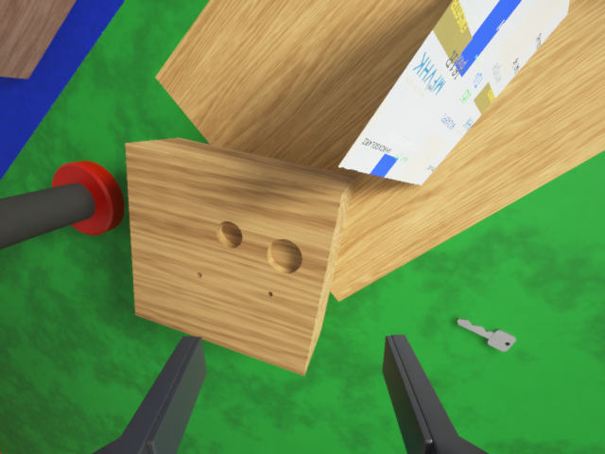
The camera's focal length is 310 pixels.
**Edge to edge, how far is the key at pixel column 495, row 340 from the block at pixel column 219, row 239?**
roughly 128 millimeters

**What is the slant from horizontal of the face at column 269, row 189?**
roughly 0 deg

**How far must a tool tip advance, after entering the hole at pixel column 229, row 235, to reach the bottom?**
roughly 10 millimeters

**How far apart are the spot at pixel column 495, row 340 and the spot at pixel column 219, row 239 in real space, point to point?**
roughly 279 millimeters

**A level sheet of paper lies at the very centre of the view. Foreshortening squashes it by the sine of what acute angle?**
roughly 65 deg

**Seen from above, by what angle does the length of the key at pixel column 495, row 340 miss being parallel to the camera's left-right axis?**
roughly 21 deg

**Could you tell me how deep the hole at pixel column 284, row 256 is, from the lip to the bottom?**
roughly 8 millimeters

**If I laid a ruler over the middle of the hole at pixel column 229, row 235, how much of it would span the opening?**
roughly 25 millimeters

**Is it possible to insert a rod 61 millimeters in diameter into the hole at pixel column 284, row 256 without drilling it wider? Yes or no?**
no

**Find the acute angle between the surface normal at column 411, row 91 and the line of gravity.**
roughly 65 deg

